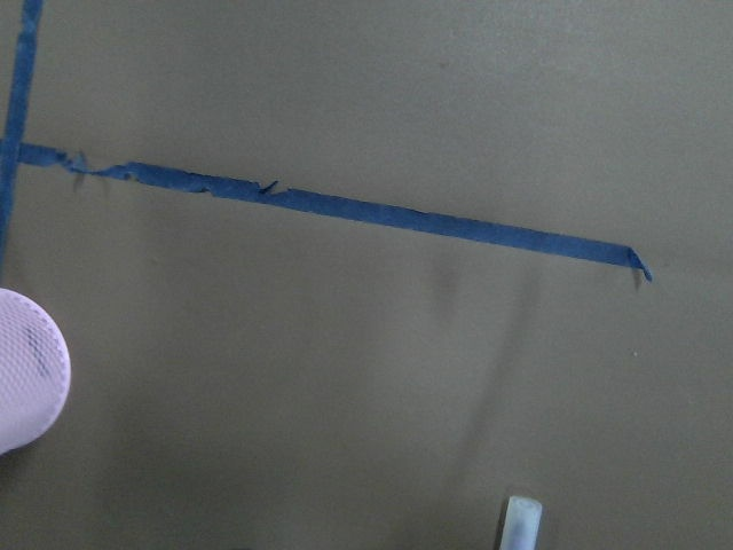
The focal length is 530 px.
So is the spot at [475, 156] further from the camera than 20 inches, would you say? no
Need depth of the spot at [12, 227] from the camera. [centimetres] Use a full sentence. From the viewpoint of this photo, the spot at [12, 227] is 26.3 centimetres away.
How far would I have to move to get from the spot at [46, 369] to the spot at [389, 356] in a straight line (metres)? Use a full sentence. A straight line from the spot at [46, 369] to the spot at [389, 356] would be 0.164 metres long.
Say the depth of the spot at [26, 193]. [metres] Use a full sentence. The distance between the lens and the spot at [26, 193] is 0.262 metres.
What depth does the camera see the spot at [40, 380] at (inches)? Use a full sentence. From the viewpoint of this photo, the spot at [40, 380] is 9.7 inches away.
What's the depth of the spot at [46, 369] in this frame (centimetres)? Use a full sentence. The estimated depth of the spot at [46, 369] from the camera is 25.2 centimetres.
